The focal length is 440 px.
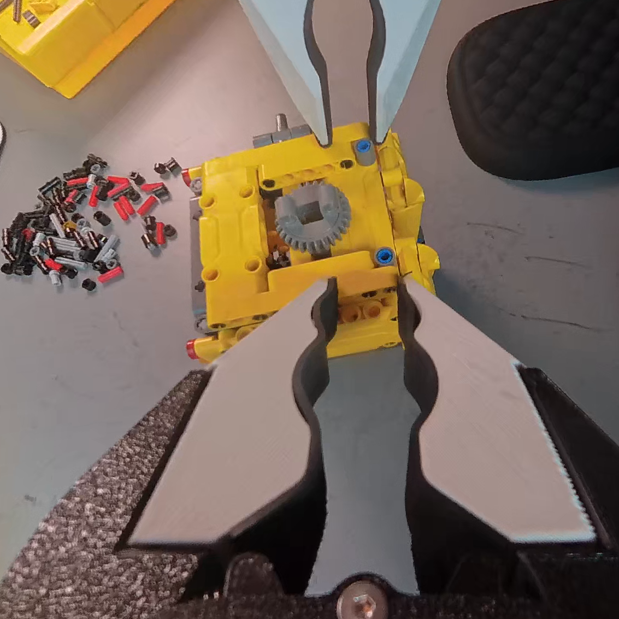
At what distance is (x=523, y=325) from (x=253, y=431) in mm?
198

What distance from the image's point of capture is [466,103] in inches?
10.75

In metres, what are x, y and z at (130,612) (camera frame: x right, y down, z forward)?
(-0.022, 0.038, 0.058)

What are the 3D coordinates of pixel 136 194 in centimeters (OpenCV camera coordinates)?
(-11.7, -7.9, 33.7)

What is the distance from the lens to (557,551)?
5.6cm

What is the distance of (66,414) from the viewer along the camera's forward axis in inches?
11.44

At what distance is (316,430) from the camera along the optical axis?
8.5 centimetres

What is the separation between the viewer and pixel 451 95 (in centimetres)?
28.9

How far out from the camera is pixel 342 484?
22.9cm

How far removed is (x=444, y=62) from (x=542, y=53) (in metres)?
0.07

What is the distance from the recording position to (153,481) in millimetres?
75

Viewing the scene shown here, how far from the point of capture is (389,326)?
164 mm

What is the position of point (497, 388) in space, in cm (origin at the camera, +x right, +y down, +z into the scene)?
(3.9, 1.7, 8.5)

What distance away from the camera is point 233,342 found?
0.557 ft
